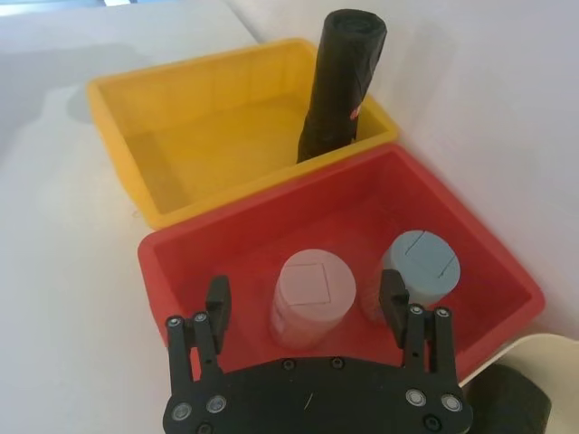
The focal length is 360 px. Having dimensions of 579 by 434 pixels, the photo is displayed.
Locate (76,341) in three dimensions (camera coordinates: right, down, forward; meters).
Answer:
(-0.163, 0.095, 0.268)

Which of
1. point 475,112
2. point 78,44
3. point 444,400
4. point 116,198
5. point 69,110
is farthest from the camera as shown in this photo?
point 78,44

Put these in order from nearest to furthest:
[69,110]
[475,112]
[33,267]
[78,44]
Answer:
[475,112]
[33,267]
[69,110]
[78,44]

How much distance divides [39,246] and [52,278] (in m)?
0.04

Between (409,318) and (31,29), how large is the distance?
1.845ft

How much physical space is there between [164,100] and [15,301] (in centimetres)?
22.3

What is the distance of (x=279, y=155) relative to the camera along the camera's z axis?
1.270 ft

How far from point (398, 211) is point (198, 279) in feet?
0.63

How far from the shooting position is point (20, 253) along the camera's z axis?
0.30 meters

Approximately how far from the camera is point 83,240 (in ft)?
1.01

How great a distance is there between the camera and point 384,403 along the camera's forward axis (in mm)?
103

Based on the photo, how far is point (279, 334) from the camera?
257mm

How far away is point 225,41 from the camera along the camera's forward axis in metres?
0.48

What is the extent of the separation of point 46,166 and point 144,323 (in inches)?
7.66

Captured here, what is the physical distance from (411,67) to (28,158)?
373 mm

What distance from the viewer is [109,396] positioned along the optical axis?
0.25 meters

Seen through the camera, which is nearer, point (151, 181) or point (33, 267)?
point (33, 267)

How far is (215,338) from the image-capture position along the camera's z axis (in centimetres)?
14.3

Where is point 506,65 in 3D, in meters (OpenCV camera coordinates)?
(0.144, -0.102, 0.236)

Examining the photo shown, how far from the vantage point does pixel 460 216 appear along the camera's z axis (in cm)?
28.2

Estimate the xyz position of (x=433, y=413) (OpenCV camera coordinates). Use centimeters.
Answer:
(4.0, 5.6, 10.0)

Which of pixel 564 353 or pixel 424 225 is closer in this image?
pixel 564 353

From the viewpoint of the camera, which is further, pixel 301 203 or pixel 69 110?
pixel 69 110
